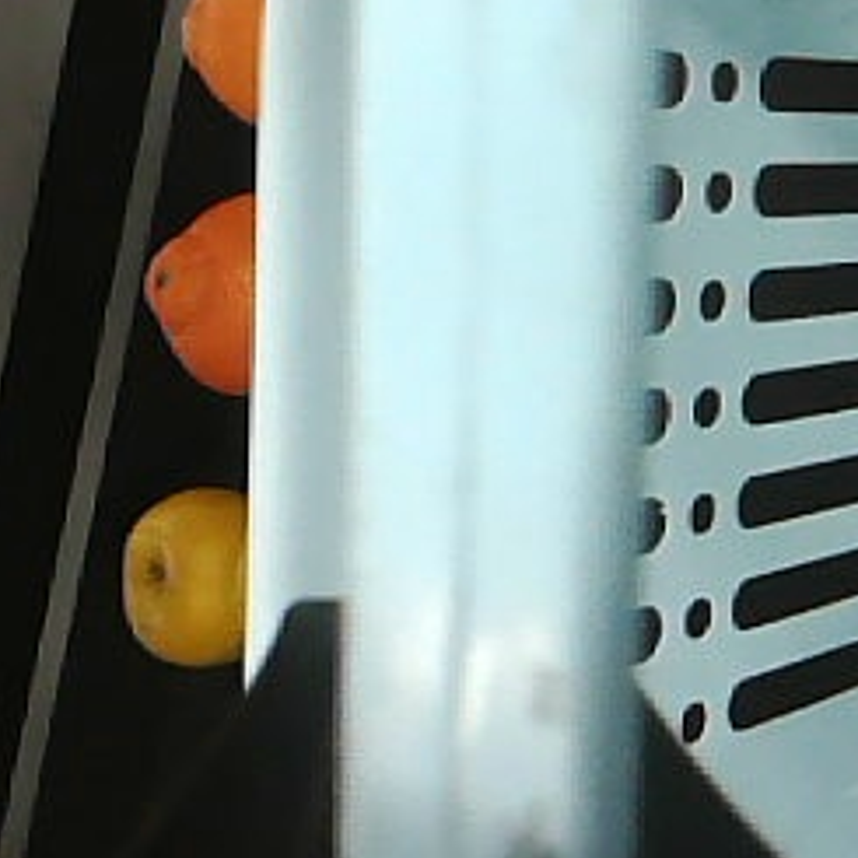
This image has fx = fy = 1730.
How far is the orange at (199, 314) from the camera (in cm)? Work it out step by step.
Physical size ~ 7.1 cm
Endpoints: (199, 218), (199, 379)
Size in pixels = 379 - 218 = 161 px
Distance = focal length * physical size / size in pixels = 1730 * 7.1 / 161 = 76.3 cm
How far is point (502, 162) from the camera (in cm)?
7.9
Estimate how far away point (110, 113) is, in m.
0.899
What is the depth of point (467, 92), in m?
0.080
